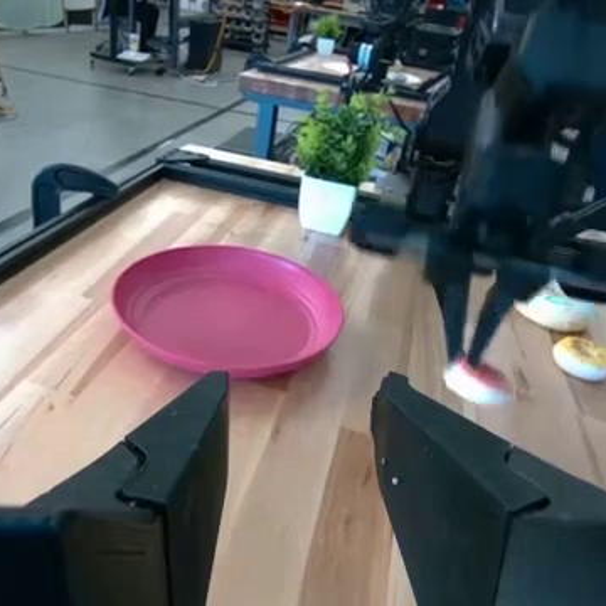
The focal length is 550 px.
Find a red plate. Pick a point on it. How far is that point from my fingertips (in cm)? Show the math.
Where the fingertips would meet: pixel (312, 403), depth ≈ 11.0 cm
Red plate: pixel (226, 308), depth ≈ 49.8 cm
Ahead = object depth - fingertip depth = 49.8 - 11.0 = 38.8 cm
Right of the fingertips ≈ -4.3 cm
Down from the fingertips ≈ -1.9 cm
Straight-line distance = √(ahead² + right² + down²) = √(38.8² + (-4.3)² + (-1.9)²) = 39.1 cm
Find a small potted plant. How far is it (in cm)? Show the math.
Location: (337, 143)
Opposite edges: (323, 233), (344, 107)
Span in the image = √((344 - 323)² + (233 - 107)²) = 128 px
Real span ≈ 15.1 cm
Distance from the camera = focal length × real span / span in the image = 550 × 15.1 / 128 = 64.9 cm
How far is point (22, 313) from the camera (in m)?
0.460
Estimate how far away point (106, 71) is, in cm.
541.7
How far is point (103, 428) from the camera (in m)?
0.358
